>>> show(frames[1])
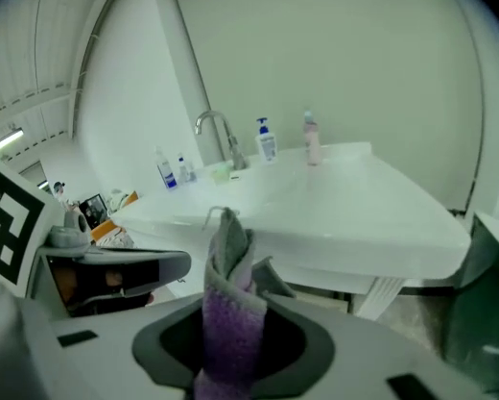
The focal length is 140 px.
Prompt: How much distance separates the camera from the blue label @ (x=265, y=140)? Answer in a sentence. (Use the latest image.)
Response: The blue label @ (x=265, y=140) sits about 508 mm away.

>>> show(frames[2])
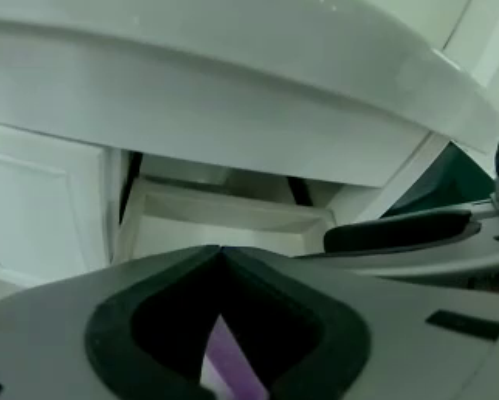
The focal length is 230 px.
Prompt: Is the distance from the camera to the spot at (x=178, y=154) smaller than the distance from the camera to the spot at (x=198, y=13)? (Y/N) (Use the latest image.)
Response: N.

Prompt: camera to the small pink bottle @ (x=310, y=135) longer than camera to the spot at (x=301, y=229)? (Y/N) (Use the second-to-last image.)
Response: Y.

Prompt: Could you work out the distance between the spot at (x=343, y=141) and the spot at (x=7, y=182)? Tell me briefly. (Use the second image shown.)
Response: Just about 321 mm.

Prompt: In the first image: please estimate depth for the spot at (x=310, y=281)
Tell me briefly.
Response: Close to 208 mm.

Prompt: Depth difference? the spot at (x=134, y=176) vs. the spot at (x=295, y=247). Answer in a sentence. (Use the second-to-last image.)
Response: Depth difference is 1060 mm.

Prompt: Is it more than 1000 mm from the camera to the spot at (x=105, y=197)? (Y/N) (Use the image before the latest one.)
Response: Y.

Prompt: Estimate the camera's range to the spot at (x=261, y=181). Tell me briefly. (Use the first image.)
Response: Looks like 553 mm.

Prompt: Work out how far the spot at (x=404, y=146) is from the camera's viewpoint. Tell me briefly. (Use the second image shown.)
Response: About 213 mm.

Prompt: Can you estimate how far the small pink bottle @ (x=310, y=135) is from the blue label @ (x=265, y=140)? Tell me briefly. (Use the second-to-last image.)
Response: Straight line: 153 mm.

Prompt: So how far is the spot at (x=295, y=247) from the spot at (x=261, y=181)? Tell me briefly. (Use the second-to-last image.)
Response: Around 424 mm, point to point.

